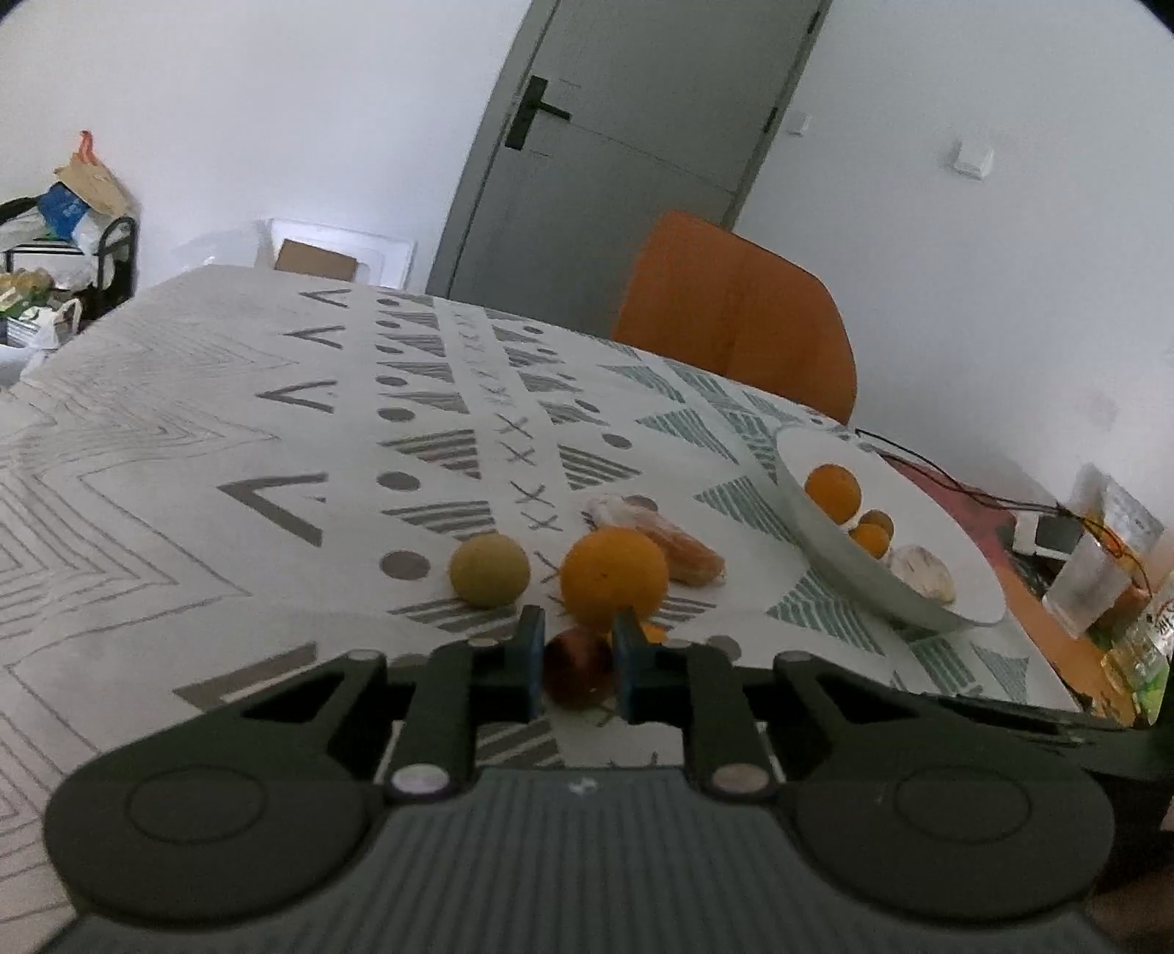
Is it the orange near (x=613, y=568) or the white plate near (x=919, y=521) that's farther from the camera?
That would be the white plate.
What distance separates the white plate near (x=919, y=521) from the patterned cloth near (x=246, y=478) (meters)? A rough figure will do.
0.45 metres
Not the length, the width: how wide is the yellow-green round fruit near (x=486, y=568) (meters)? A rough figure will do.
About 0.03 metres.
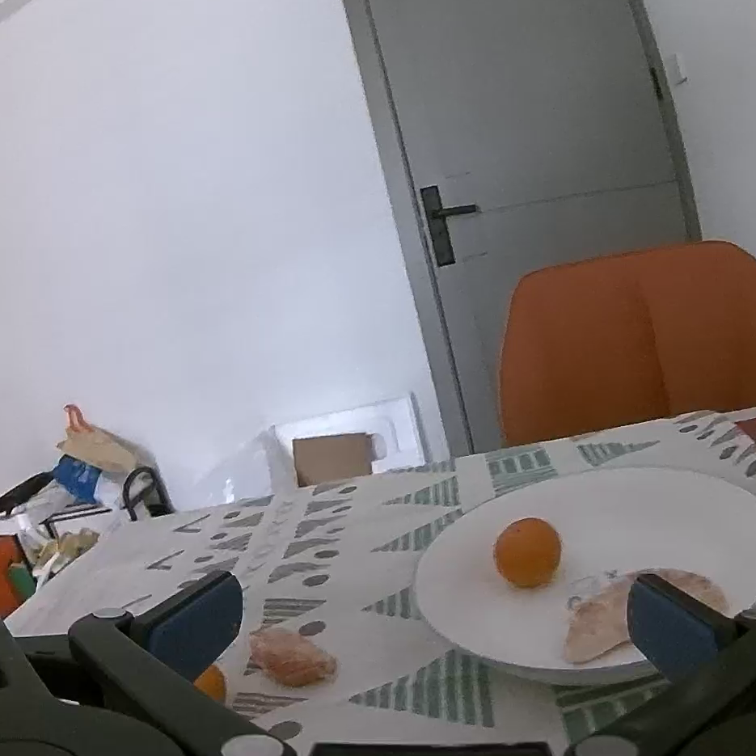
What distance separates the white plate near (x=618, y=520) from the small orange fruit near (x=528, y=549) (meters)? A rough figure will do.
0.07 metres
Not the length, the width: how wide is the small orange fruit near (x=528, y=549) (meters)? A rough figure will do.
About 0.04 metres.
